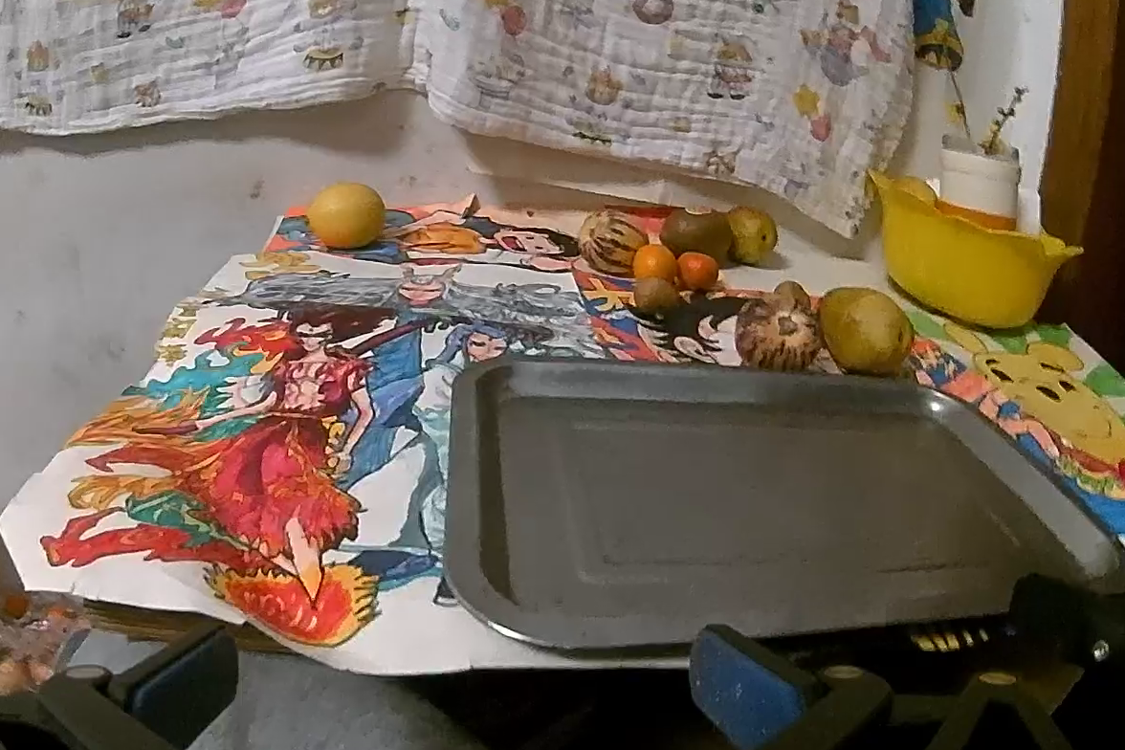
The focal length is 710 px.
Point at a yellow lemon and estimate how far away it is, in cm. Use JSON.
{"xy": [345, 213], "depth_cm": 52.6}
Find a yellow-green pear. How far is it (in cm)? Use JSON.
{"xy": [865, 342], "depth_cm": 38.5}
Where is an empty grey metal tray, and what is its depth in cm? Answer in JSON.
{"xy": [745, 503], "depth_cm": 28.2}
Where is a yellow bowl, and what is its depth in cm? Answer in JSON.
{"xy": [970, 269], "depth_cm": 47.1}
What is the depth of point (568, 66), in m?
0.54
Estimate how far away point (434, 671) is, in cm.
20.4
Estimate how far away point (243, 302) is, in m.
0.41
